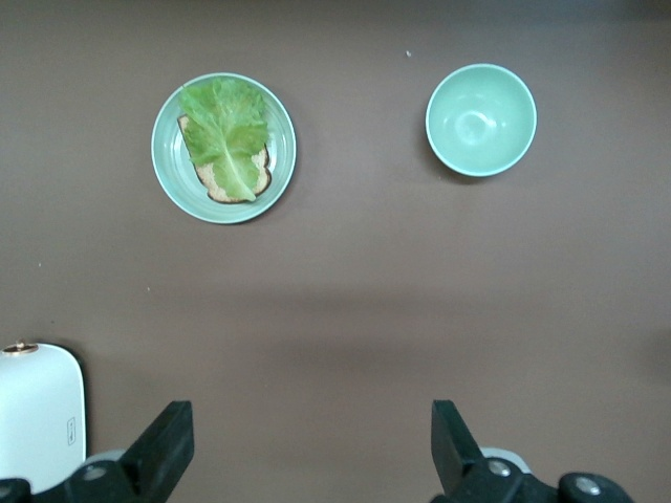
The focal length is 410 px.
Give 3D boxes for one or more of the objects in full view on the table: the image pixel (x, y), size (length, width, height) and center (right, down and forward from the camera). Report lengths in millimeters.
1. green bowl: [481, 119], [132, 131, 45], [185, -167, 527] mm
2. green plate: [173, 170], [202, 197, 20], [-153, -141, 564] mm

